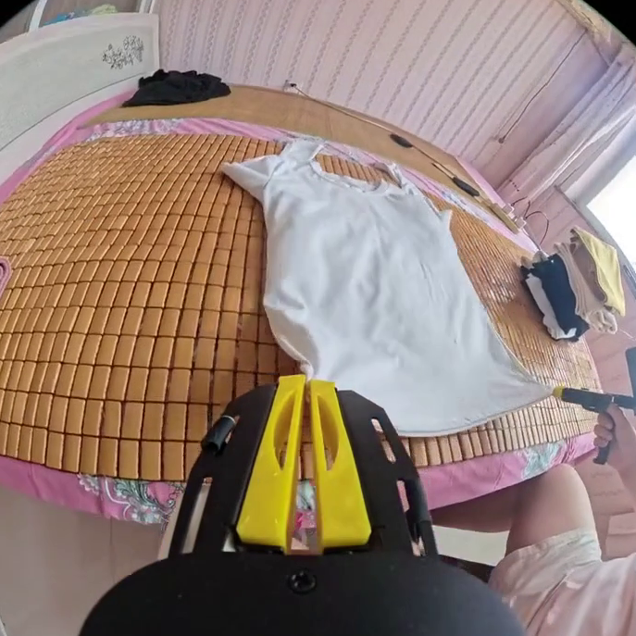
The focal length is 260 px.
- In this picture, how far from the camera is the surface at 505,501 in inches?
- approximately 17.6 inches
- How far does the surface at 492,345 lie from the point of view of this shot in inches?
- approximately 17.6 inches
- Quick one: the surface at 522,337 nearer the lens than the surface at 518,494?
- nope
